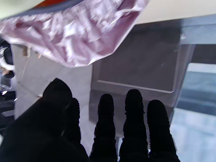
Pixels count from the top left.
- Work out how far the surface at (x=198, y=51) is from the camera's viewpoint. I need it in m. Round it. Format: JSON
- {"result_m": 0.38}
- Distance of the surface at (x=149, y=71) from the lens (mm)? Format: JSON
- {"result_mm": 459}
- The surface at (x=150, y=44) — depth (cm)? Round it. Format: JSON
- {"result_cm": 46}
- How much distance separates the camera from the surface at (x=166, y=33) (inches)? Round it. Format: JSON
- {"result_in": 17}
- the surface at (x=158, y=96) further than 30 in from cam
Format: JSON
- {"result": false}
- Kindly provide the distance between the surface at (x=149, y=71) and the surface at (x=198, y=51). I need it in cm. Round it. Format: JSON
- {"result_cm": 16}
